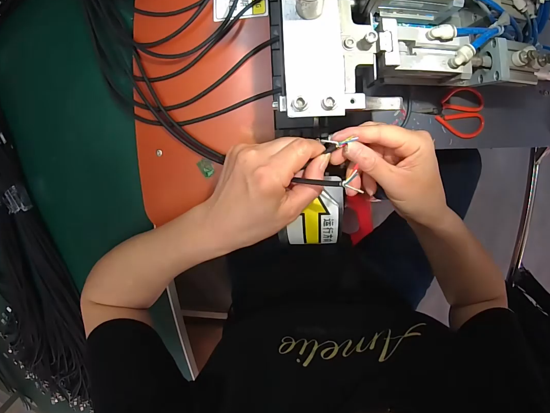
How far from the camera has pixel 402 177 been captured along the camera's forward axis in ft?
0.804

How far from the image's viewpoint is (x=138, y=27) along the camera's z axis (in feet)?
0.893

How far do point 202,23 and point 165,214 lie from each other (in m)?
0.202

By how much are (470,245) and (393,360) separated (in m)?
0.144

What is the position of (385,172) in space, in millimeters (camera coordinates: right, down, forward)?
(91, -27, 248)

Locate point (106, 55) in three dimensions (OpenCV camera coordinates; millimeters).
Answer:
(-191, -161, 286)

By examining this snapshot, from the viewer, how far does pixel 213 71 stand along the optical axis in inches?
10.94

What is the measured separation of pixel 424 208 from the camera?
0.821ft

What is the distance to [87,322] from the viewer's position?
282mm

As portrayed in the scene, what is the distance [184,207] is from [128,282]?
99 mm

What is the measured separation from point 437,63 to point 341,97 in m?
0.108

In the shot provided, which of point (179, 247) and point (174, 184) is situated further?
point (174, 184)

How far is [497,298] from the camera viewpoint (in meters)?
0.313

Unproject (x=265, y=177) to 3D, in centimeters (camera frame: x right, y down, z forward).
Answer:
(-0.7, -2.0, 22.4)

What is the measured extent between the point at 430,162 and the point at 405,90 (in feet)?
0.629

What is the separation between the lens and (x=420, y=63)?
22.7 centimetres

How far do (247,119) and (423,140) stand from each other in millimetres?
162

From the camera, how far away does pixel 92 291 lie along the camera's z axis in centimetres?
28.7

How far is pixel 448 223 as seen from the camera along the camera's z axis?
0.856 ft
